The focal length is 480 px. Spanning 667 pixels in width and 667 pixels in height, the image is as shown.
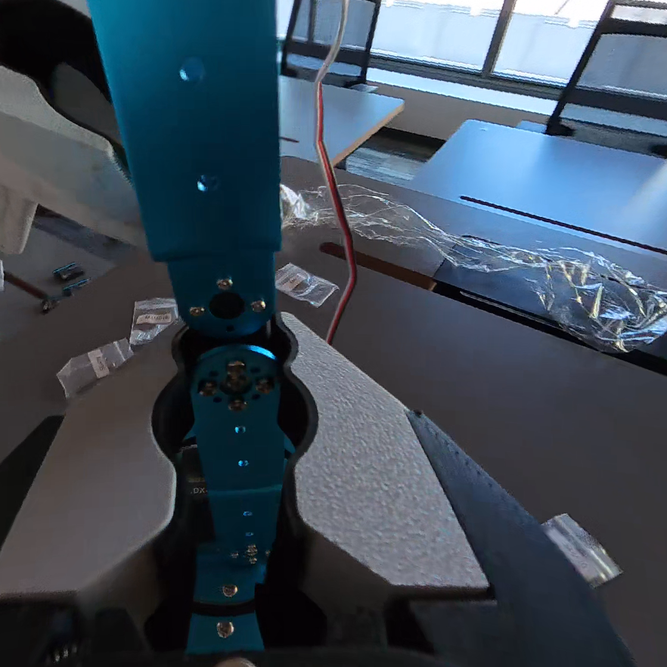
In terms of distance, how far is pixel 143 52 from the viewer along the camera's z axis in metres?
0.074

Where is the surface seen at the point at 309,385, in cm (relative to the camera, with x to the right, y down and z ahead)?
(-0.7, 1.1, 10.1)

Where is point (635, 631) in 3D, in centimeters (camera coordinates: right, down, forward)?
(15.3, 15.9, 28.4)

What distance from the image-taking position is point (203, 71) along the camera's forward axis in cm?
7.8

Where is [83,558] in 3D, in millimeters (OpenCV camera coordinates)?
(-35, 32, 60)

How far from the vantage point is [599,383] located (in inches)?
16.52

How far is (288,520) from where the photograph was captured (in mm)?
72

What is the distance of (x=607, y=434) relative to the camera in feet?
1.253

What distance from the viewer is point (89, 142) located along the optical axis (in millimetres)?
100

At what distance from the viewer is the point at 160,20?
71 mm

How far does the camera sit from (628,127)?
210.4cm

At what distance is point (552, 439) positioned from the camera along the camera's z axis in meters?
0.372
